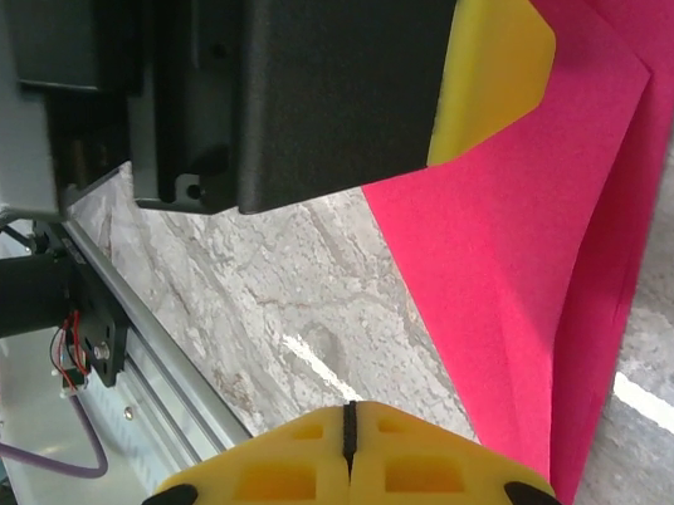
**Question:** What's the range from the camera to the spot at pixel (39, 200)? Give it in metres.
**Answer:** Close to 0.077 m.

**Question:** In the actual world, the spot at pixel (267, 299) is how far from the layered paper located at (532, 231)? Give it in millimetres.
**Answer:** It comes to 131 mm.

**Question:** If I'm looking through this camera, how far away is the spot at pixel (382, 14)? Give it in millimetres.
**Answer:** I'd estimate 75 mm.

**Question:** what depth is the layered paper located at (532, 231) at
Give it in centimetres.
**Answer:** Somewhere near 13.4 cm.

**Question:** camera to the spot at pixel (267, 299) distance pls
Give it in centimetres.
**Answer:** Approximately 22.9 cm.

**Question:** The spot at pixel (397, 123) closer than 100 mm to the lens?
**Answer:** yep

